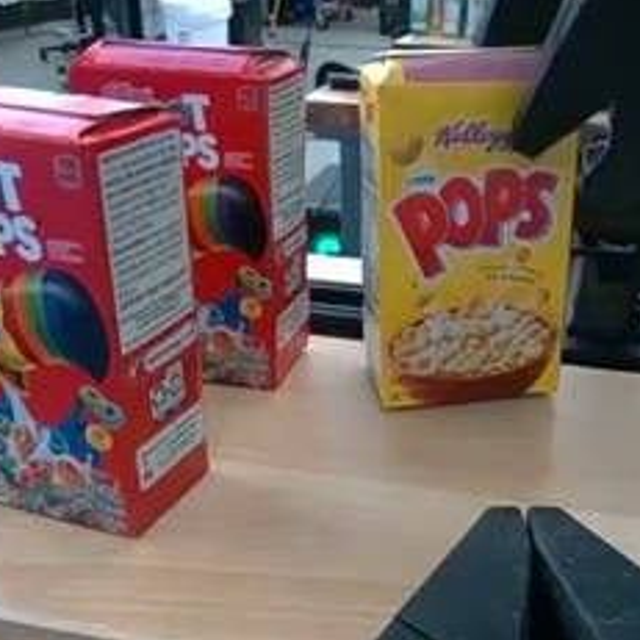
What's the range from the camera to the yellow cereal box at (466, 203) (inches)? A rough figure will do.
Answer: 12 in from the camera.
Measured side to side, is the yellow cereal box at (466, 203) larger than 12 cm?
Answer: No
